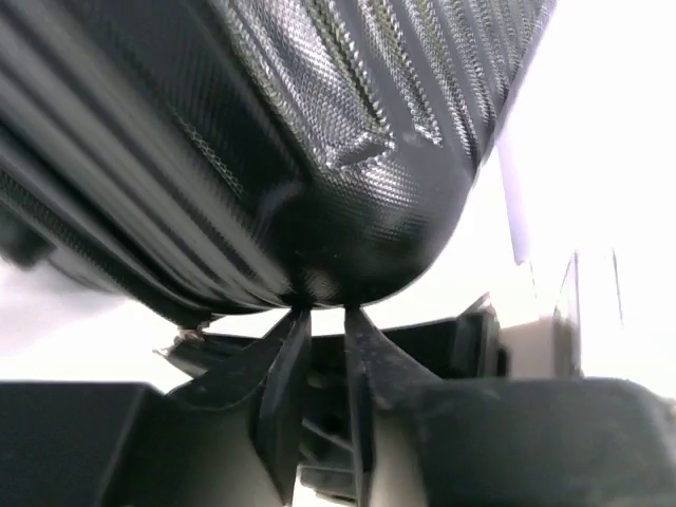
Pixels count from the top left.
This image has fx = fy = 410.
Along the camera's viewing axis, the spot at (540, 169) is 72.5 centimeters out.
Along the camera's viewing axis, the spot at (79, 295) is 23.5 centimeters out.
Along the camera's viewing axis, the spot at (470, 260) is 63.0 centimeters out.
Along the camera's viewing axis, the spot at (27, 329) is 21.6 centimeters out.
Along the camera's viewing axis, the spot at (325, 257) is 12.0 centimeters out.
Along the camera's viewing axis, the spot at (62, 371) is 22.7 centimeters out.
